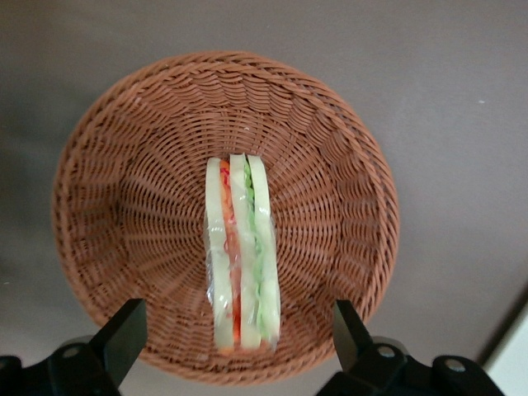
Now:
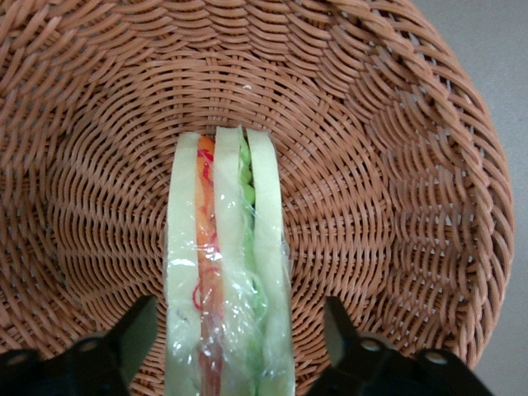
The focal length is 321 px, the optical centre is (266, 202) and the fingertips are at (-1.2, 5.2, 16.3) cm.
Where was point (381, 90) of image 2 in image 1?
[323, 131]
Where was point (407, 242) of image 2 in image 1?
[349, 219]
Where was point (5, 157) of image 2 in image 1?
[99, 176]
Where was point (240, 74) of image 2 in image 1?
[242, 121]
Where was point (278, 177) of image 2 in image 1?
[267, 182]
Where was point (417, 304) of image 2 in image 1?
[356, 258]
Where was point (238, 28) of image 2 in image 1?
[240, 97]
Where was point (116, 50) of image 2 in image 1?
[167, 110]
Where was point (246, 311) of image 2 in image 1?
[252, 251]
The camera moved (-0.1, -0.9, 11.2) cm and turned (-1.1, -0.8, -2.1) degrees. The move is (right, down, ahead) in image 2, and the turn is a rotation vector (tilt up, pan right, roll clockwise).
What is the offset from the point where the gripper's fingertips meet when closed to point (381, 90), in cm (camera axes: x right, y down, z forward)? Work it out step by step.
In image 1: (323, 131)
Lens distortion: small
With the camera's turn undone = (323, 131) rotated by (1.1, 0.8, 2.1) degrees = (331, 127)
Disparity in x = 331 - 381 = -50 px
Pixels from centre = 331 - 266 = 65 px
Depth = (focal length * move right - pixels from centre * move ahead) / disparity = (321 * (-0.1) - 65 * 11.2) / (-50) = (-32.1 - 728) / (-50) = -760.1 / (-50) = 15.2 cm
Right of the camera = (x - centre x) * depth / focal length = (381 - 266) * 15.2 / 321 = 5.4 cm
Down from the camera = (y - centre y) * depth / focal length = (90 - 202) * 15.2 / 321 = -5.3 cm
From the fingertips = (right, down, depth) - fingertips = (5.4, -5.3, 15.2) - (-1.2, 5.2, 16.3) = (6.6, -10.5, -1.1) cm
Is that point where the fingertips would close? no
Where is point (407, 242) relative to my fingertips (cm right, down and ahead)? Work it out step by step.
In image 1: (349, 219)
Lens distortion: small
With the camera's turn undone = (349, 219) rotated by (1.1, 0.8, 2.1) degrees = (353, 216)
Disparity in x = 353 - 407 = -54 px
Pixels from centre = 353 - 266 = 87 px
Depth = (focal length * move right - pixels from centre * move ahead) / disparity = (321 * (-0.1) - 87 * 11.2) / (-54) = (-32.1 - 974.4) / (-54) = -1006.5 / (-54) = 18.6 cm
Right of the camera = (x - centre x) * depth / focal length = (407 - 266) * 18.6 / 321 = 8.2 cm
Down from the camera = (y - centre y) * depth / focal length = (242 - 202) * 18.6 / 321 = 2.3 cm
From the fingertips = (right, down, depth) - fingertips = (8.2, 2.3, 18.6) - (-1.2, 5.2, 16.3) = (9.4, -2.9, 2.3) cm
Is that point where the fingertips would close? no
